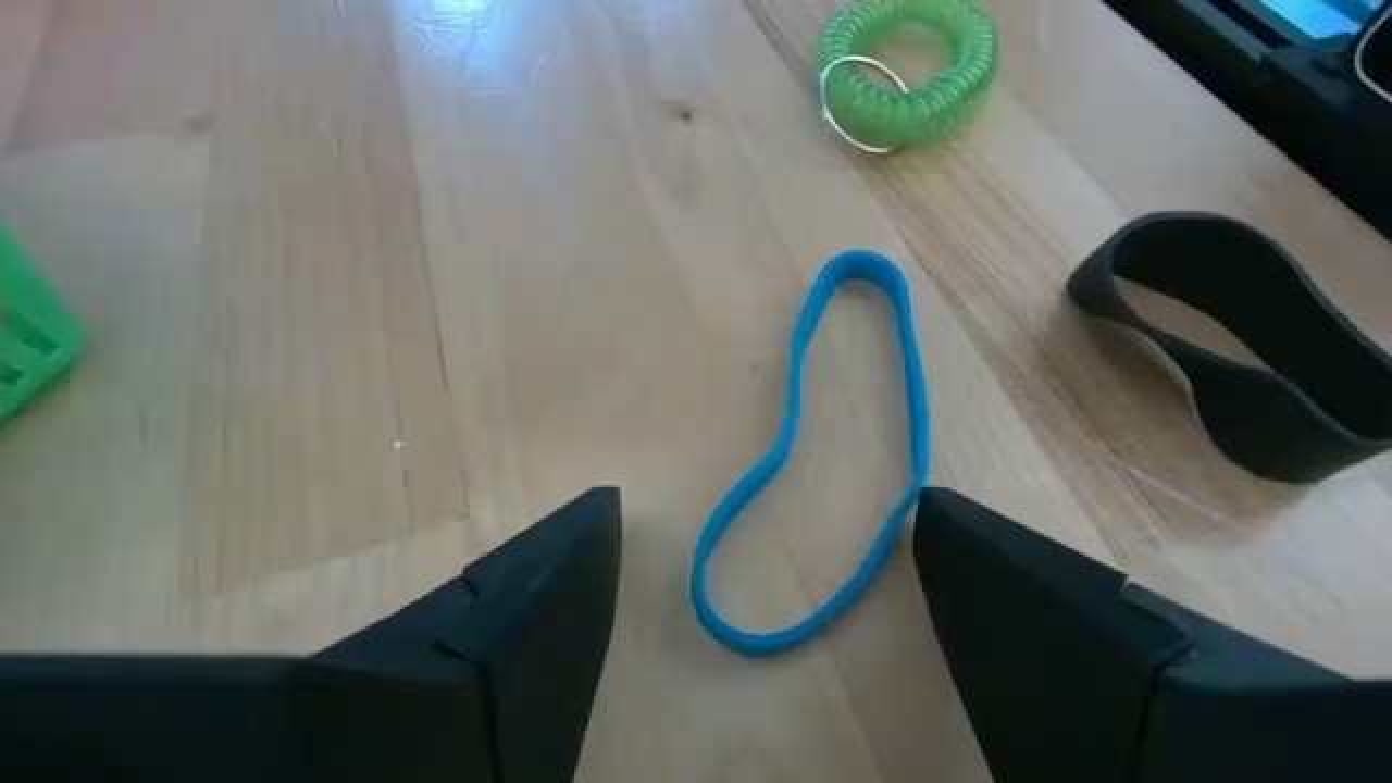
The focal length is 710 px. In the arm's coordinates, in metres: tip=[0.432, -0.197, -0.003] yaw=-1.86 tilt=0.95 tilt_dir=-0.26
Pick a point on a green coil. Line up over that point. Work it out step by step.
Green coil: pixel (910, 53)
Where the gripper would land: (766, 538)
Error right in the image ≈ 0.043 m
Error up in the image ≈ 0.125 m
Image right, in the arm's axes = (cos(yaw), sin(yaw)) = (cos(-1.86), sin(-1.86)) = (-0.285, -0.958)
Image up, in the arm's axes = (-sin(yaw), cos(yaw)) = (0.958, -0.285)
Move = error right × image right + error up × image up = 0.043 × (-0.285, -0.958) + 0.125 × (0.958, -0.285) = (0.107, -0.077) m
New position = tip + move = (0.432, -0.197) + (0.107, -0.077) = (0.539, -0.274) m
Length of the move = √(0.107² + (-0.077)²) = 0.132 m
Lined up before the move (within 0.02 m)? 0.132 ≥ 0.02, so no
